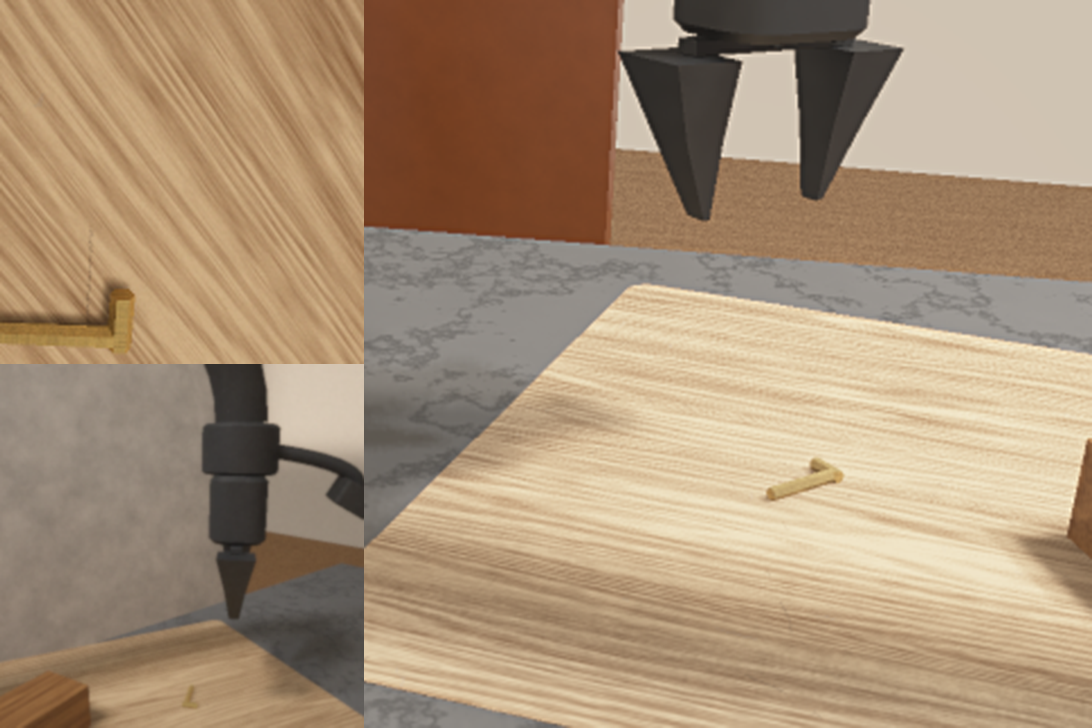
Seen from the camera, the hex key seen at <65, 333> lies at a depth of 239 mm.
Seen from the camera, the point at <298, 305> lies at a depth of 246 mm.
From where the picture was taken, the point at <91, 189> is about 228 mm away.
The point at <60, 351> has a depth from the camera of 247 mm.
